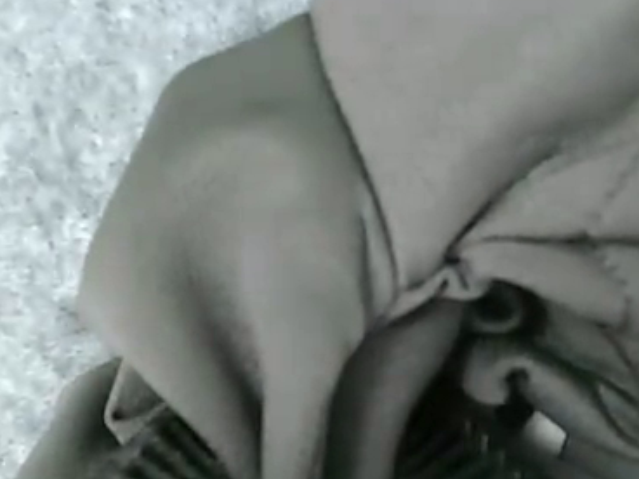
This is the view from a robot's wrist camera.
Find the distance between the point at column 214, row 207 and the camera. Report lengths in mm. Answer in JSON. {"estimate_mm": 107}
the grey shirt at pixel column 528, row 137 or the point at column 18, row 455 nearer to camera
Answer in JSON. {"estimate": "grey shirt at pixel column 528, row 137"}
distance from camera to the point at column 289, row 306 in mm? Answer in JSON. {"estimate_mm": 102}
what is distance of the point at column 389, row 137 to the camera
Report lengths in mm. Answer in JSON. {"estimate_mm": 109}
